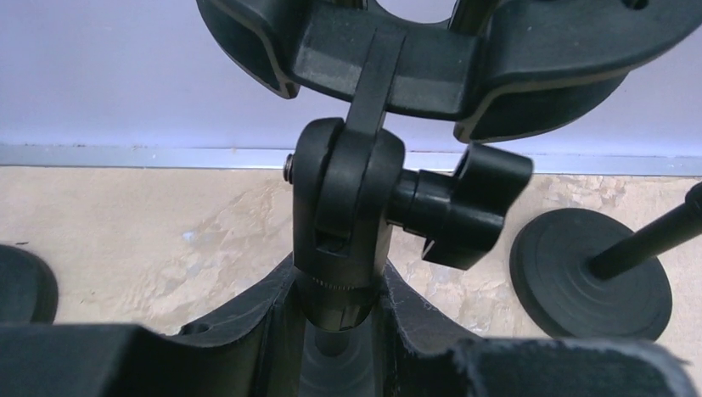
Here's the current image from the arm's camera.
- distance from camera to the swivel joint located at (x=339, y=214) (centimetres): 6.9
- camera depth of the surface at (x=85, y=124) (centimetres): 30.9
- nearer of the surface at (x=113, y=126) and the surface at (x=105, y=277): surface at (x=105, y=277)
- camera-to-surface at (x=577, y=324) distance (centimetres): 23.5
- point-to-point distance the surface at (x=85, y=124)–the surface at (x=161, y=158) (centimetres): 6.8
